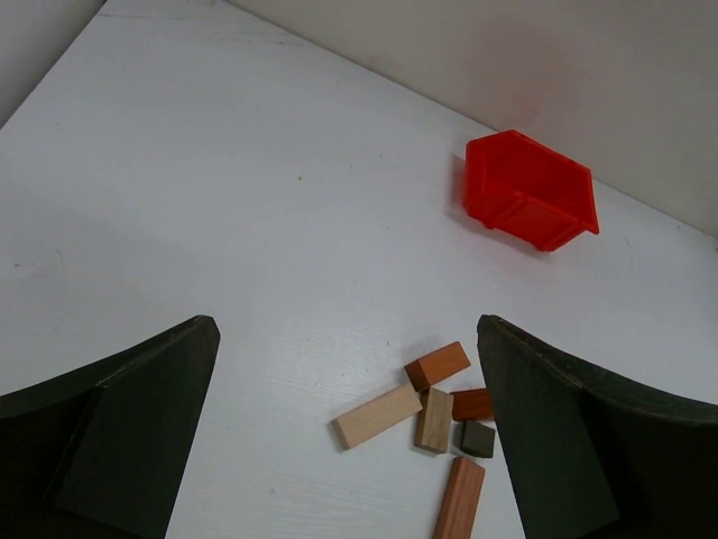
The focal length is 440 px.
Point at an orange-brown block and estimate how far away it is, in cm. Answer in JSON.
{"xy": [438, 365], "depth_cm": 45.0}
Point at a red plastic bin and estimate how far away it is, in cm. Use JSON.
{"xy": [534, 212], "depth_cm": 57.0}
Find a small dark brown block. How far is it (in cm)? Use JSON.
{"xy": [477, 437], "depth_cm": 44.5}
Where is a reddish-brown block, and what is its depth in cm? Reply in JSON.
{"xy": [457, 515], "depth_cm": 40.5}
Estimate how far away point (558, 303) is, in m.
0.602
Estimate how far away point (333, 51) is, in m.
0.645
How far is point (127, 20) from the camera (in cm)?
52.2
